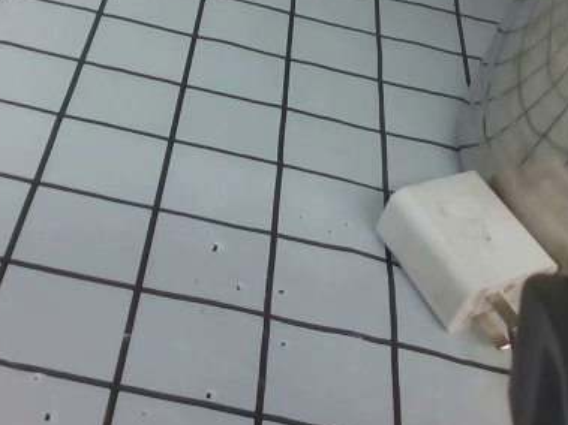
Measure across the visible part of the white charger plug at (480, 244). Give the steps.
True size ~ 5.0 cm
Endpoints: (423, 294), (514, 216)
Size in pixels = sqrt((514 - 423)**2 + (294 - 216)**2) = 120 px
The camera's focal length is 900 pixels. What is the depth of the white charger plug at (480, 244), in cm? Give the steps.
Distance = focal length * true size / size in pixels = 900 * 5.0 / 120 = 37.5 cm
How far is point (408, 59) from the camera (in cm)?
48.5
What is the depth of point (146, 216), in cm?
36.1
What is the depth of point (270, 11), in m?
0.491
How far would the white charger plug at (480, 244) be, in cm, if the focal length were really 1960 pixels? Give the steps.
Distance = focal length * true size / size in pixels = 1960 * 5.0 / 120 = 81.7 cm
